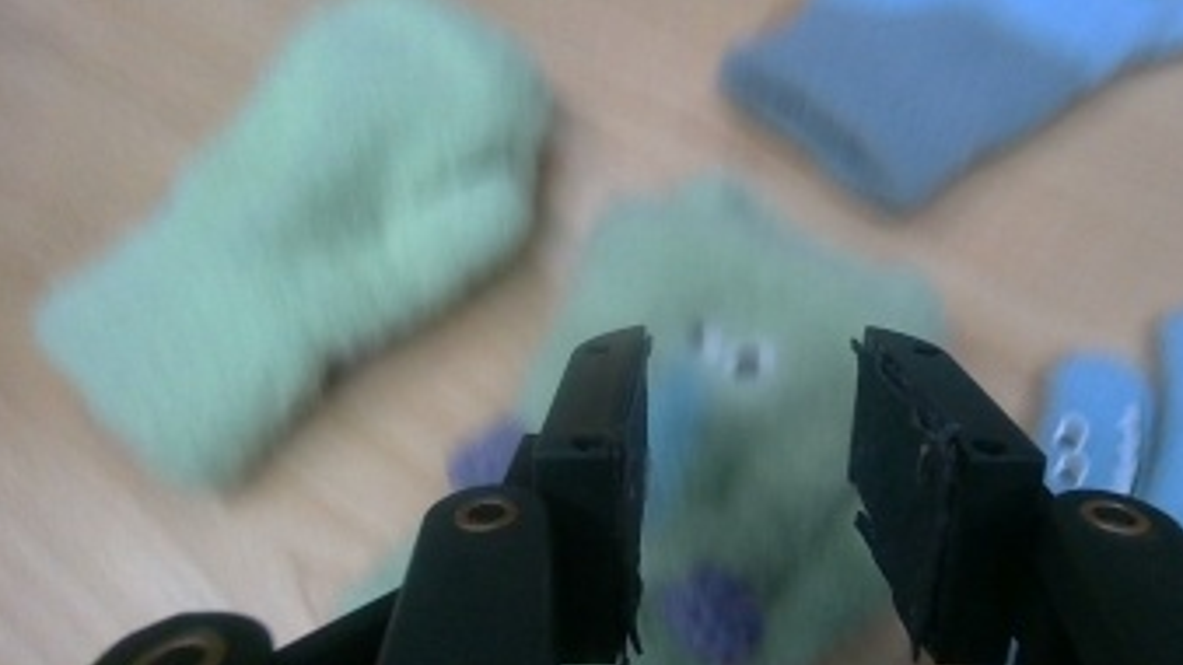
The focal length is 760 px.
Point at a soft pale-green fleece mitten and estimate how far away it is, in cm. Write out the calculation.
Pixel: (348, 208)
Edge pixels: (126, 438), (504, 35)
Size in the image = √((504 − 126)² + (438 − 35)²) = 553 px
Real size ≈ 10.8 cm
Depth = focal length × real size ÷ size in the image = 760 × 10.8 ÷ 553 = 14.8 cm
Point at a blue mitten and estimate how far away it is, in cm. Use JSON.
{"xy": [953, 36], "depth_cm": 17.3}
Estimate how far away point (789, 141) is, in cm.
18.2
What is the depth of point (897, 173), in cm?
15.6
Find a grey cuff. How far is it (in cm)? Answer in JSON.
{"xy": [904, 92], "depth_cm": 16.4}
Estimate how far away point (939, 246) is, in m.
0.168
